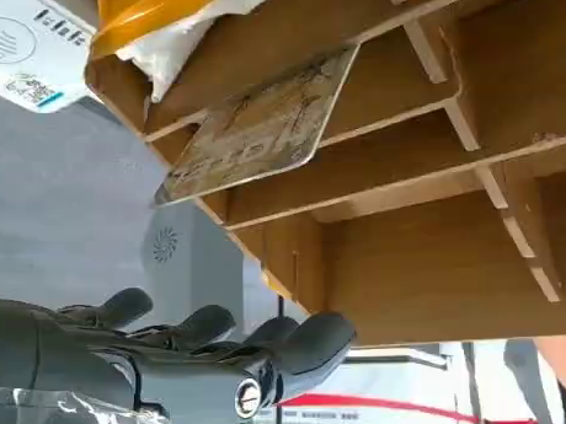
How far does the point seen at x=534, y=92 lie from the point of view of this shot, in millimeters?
159 mm or so.
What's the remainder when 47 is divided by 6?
The remainder is 5, since 6 times 7 is 42.
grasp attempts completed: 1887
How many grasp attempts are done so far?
1887 grasp attempts have been completed.
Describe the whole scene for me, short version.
A dark robotic hand reaches in from the lower left, below a brown divided organizer with open compartments. A thin rectangular card rests at the organizer's edge, with something orange and white near the top. Grey and white equipment fills the background.
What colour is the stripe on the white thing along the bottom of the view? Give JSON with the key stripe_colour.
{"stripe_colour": "red"}
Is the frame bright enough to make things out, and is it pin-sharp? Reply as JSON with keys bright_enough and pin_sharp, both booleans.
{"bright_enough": true, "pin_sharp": false}
